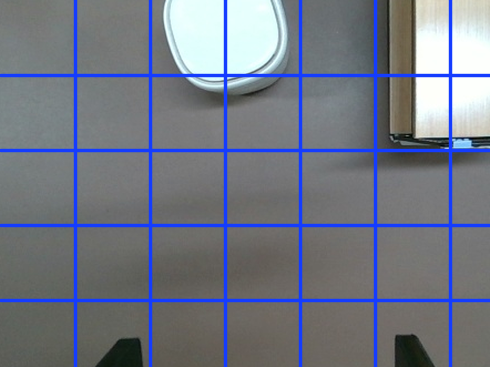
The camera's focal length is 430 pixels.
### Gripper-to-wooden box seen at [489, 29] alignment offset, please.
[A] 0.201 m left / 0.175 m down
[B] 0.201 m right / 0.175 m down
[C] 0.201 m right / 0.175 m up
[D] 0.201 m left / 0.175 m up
C

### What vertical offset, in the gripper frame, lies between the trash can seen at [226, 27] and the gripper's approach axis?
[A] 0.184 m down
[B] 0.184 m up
B

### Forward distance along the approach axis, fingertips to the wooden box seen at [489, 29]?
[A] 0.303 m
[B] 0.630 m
A

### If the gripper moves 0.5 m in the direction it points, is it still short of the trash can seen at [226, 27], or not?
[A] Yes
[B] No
B

